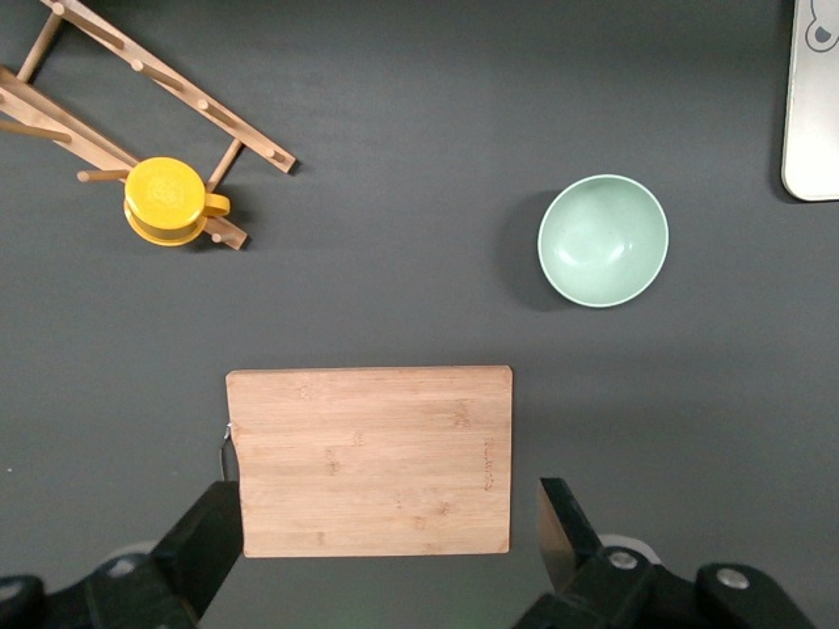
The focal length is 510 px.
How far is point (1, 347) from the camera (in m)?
0.590
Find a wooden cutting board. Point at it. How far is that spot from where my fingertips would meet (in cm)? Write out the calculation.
Where the fingertips would meet: pixel (391, 512), depth ≈ 16.4 cm
Wooden cutting board: pixel (365, 461), depth ≈ 60.6 cm
Ahead = object depth - fingertip depth = 60.6 - 16.4 = 44.2 cm
Right of the fingertips ≈ -5.9 cm
Down from the fingertips ≈ 10.7 cm
Total distance = sqrt(ahead^2 + right^2 + down^2) = sqrt(44.2^2 + (-5.9)^2 + 10.7^2) = 45.9 cm
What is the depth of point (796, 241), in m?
0.575
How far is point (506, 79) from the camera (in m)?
0.542
